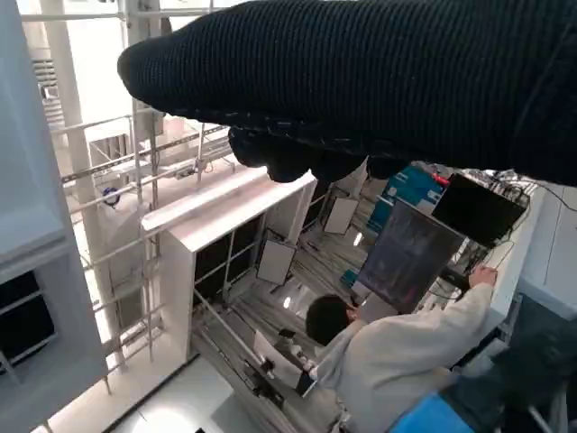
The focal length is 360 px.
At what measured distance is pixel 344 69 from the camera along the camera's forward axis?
63 mm

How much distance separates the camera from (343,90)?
6.5 centimetres

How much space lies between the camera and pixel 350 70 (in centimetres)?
6.3

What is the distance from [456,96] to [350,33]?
2.1 centimetres

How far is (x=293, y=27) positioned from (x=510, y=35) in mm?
35

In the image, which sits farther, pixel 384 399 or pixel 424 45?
pixel 384 399

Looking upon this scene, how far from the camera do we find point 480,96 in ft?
0.179

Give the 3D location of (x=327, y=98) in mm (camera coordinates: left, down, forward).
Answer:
(-7, -21, 66)

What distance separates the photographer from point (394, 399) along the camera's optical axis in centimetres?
104.8

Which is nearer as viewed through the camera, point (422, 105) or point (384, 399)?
point (422, 105)

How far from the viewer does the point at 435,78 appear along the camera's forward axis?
0.057 metres

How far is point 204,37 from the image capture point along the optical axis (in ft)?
0.245

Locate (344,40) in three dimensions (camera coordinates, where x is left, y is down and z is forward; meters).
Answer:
(-0.010, -0.030, 0.062)

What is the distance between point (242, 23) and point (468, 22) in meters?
0.040

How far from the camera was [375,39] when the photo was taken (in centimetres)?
6.0

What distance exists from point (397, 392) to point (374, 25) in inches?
46.17
